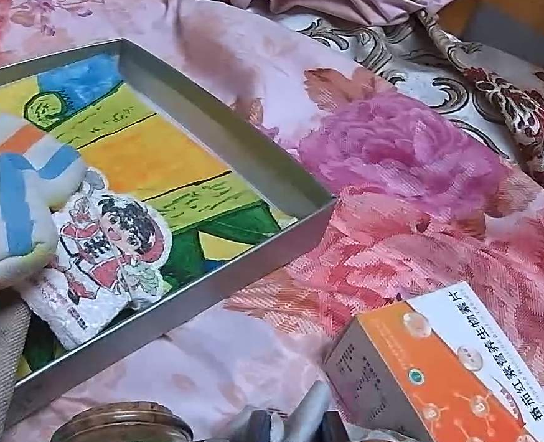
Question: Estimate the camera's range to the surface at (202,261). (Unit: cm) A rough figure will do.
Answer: 24 cm, roughly.

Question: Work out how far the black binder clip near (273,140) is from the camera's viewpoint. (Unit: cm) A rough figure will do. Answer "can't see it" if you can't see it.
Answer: can't see it

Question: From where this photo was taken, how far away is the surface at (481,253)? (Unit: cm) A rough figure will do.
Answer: The surface at (481,253) sits about 26 cm away.

